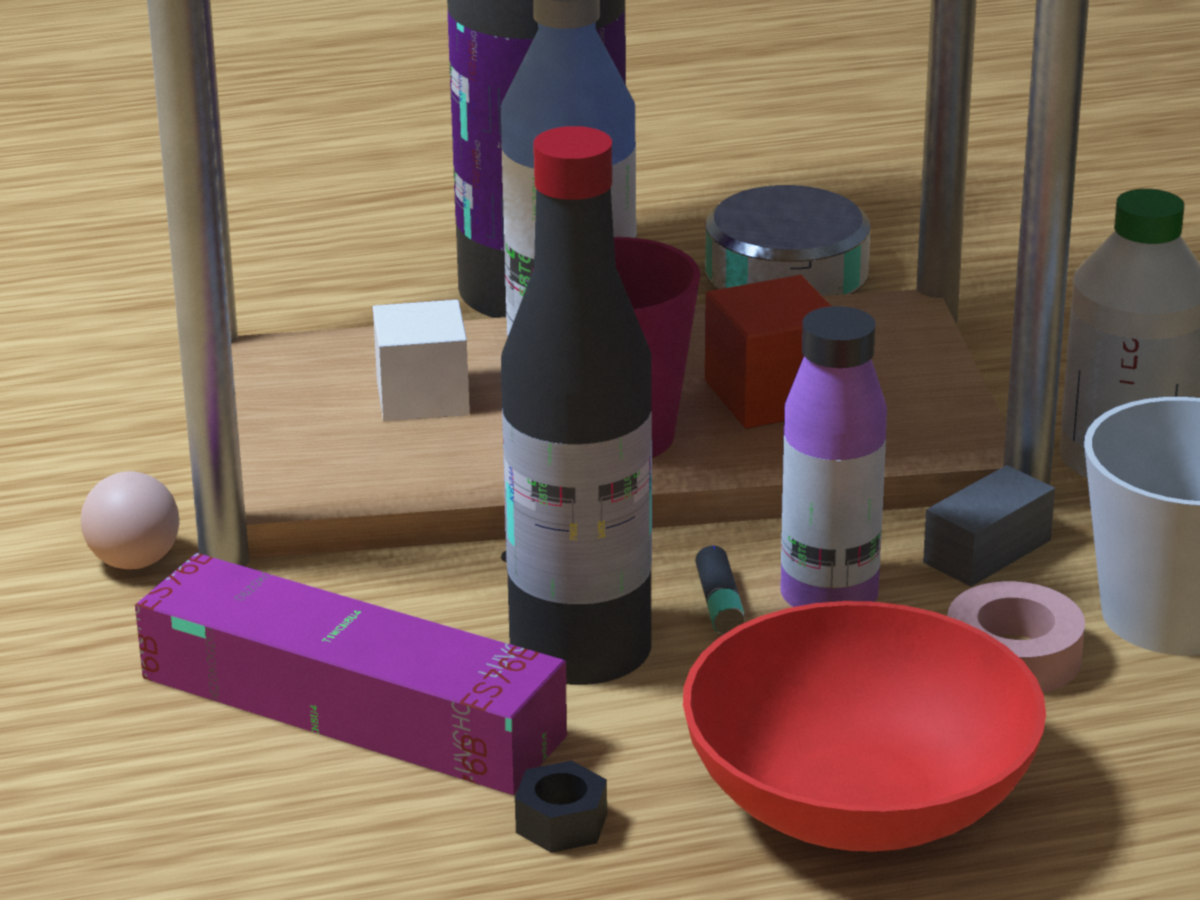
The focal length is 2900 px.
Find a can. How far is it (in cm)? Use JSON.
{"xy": [788, 239], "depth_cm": 147.7}
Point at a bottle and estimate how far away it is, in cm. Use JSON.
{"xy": [578, 430], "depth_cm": 113.8}
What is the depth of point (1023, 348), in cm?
127.4
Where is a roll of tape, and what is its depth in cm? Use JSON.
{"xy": [1031, 620], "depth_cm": 122.1}
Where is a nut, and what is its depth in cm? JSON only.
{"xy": [561, 806], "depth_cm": 110.1}
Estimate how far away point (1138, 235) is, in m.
1.29
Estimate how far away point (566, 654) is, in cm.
119.2
